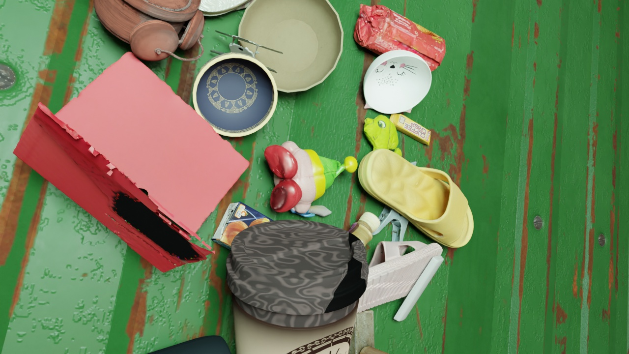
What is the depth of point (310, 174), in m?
0.623
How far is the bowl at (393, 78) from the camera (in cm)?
76.3
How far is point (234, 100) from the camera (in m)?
0.596
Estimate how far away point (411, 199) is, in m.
0.711
